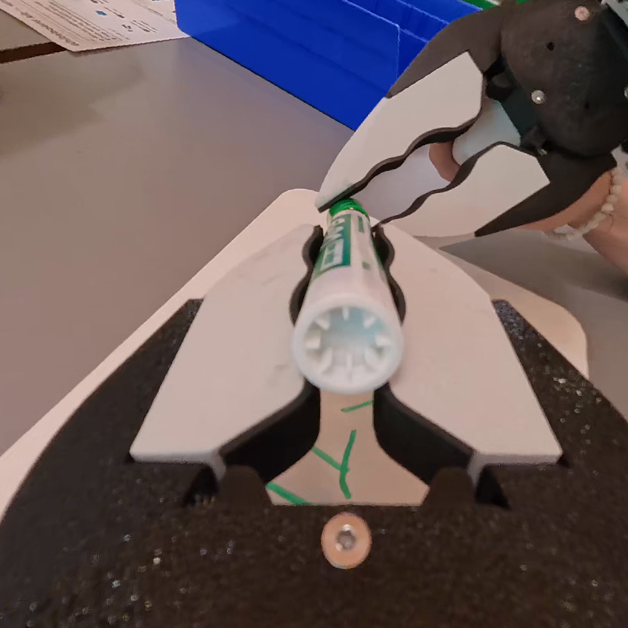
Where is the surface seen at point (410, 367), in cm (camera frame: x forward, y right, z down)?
(7.7, 1.9, 0.9)

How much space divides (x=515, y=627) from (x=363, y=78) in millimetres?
371

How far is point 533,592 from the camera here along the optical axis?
0.047m

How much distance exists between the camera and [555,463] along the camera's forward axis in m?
0.062

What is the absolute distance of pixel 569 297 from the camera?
0.925ft

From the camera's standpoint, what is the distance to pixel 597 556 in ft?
0.172

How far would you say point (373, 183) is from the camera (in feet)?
1.058

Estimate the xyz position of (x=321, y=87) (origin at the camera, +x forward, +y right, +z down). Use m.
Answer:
(0.361, 0.011, -0.220)

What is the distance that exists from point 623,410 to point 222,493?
10.22 inches

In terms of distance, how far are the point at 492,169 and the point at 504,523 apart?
0.495 ft

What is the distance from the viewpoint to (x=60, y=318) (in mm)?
202

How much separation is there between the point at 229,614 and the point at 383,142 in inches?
6.32

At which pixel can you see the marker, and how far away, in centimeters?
(345, 282), 6.9 centimeters

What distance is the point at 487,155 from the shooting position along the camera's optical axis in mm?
160

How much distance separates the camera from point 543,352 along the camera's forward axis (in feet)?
0.254
